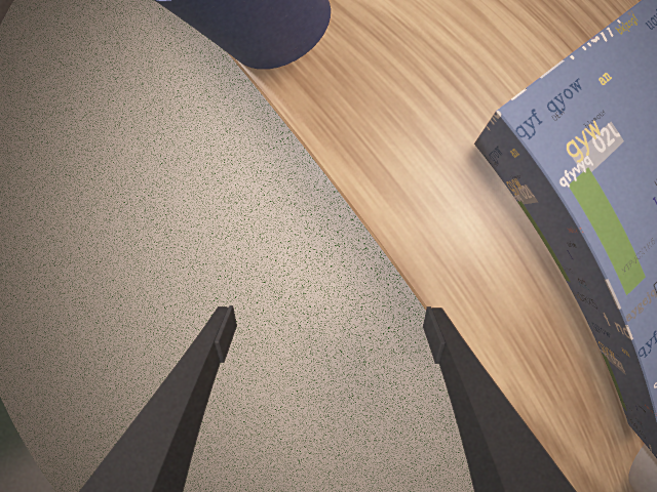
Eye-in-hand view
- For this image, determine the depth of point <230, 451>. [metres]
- ~1.1 m
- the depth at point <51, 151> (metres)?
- ~1.3 m
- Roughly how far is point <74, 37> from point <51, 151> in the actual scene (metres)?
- ~0.7 m
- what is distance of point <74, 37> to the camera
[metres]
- ~1.2 m
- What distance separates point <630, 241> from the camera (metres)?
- ~0.1 m
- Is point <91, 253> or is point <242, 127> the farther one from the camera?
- point <91, 253>
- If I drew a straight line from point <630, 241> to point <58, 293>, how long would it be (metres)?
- ~2.0 m
